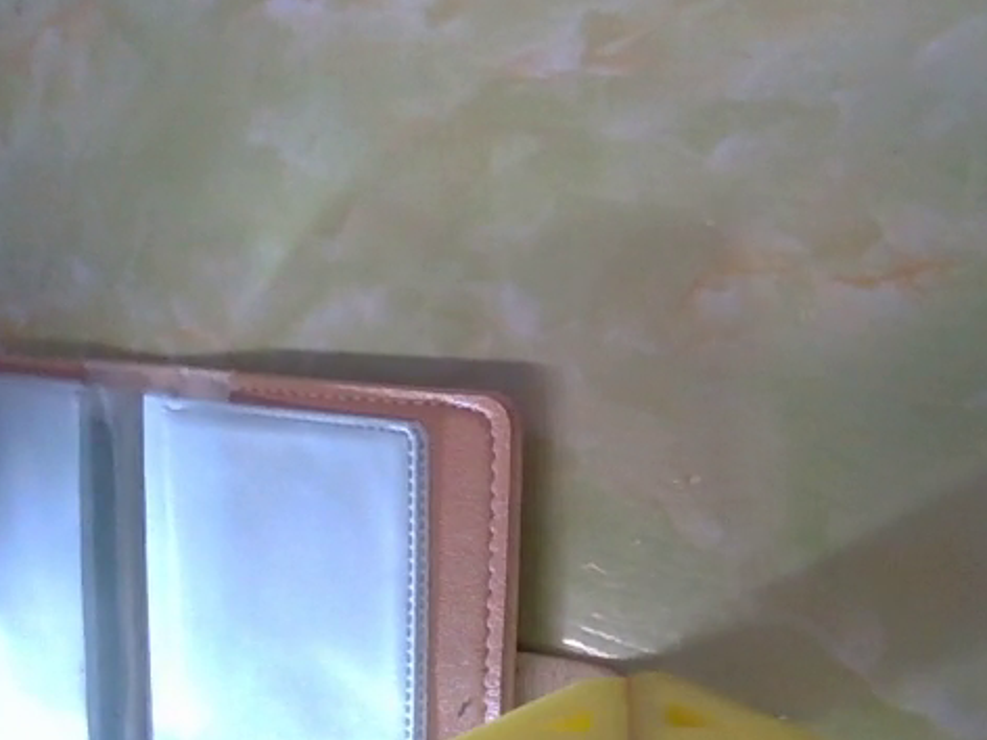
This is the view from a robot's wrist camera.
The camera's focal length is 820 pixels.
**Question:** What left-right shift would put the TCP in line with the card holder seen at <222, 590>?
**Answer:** 7.1 centimetres left

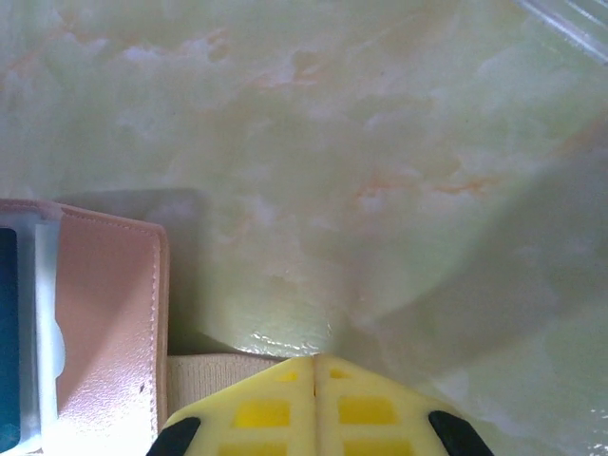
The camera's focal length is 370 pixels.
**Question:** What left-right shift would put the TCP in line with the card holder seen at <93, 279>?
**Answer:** 7.0 centimetres left

